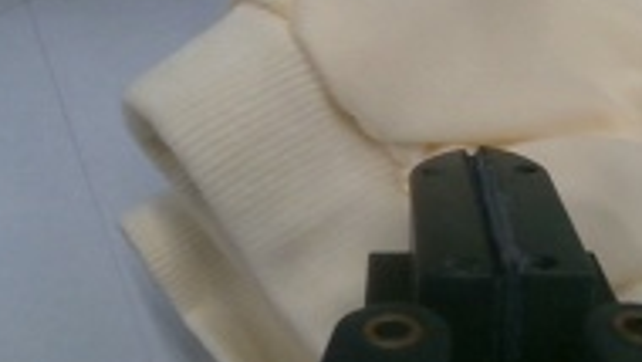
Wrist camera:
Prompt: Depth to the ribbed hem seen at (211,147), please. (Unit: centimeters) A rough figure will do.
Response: Roughly 13 cm.

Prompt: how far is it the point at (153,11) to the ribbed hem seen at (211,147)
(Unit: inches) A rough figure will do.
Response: approx 5 in

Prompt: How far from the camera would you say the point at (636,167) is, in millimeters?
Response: The depth is 135 mm.

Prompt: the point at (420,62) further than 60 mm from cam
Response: yes

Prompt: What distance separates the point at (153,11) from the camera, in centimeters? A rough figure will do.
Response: The camera is 24 cm from the point at (153,11).

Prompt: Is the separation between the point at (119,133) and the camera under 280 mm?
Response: yes

